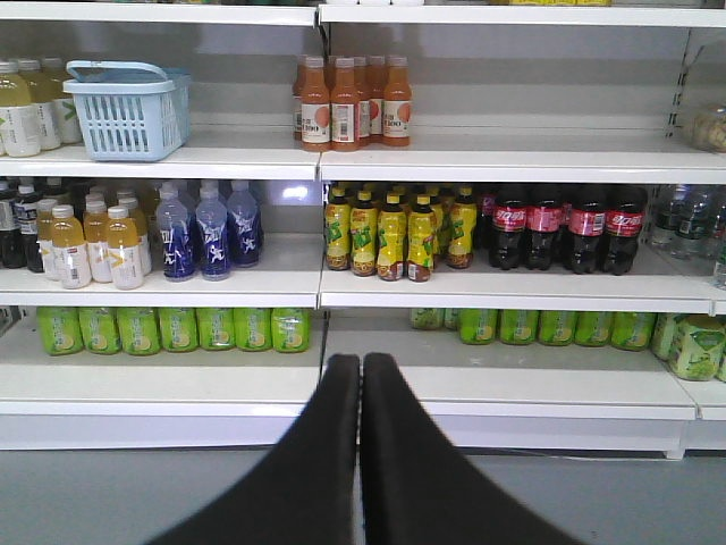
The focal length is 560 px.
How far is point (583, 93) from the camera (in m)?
1.435
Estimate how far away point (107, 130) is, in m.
1.111
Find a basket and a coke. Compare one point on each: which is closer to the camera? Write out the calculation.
Basket: pixel (132, 105), depth ≈ 108.9 cm
Coke: pixel (511, 204), depth ≈ 133.8 cm
Compare the depths: 108.9 < 133.8
Closer to the camera: basket
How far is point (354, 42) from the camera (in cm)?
140.5
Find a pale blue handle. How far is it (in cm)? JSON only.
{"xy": [107, 65], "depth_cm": 105.8}
